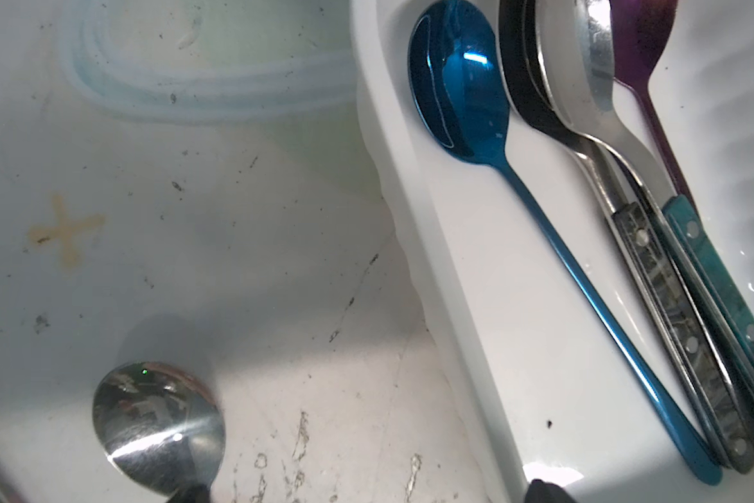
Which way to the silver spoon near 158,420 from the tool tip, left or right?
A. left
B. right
A
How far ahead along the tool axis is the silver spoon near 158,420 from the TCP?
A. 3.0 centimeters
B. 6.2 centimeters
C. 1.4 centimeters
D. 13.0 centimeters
A
